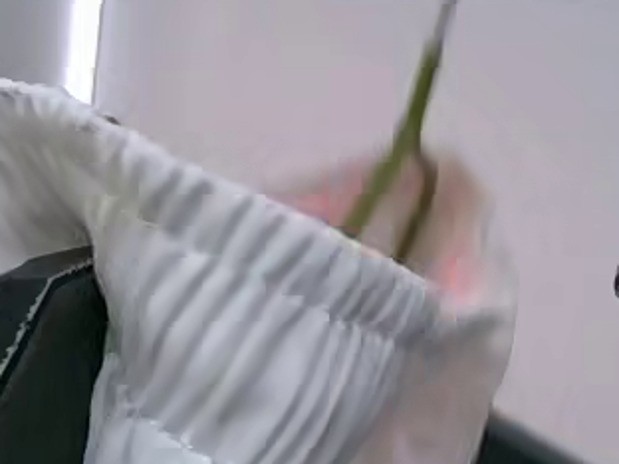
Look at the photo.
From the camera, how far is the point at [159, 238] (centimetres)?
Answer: Around 7.9 cm.
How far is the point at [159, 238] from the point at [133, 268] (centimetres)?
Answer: Just about 0.4 cm.
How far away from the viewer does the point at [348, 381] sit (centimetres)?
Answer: 8.3 cm.
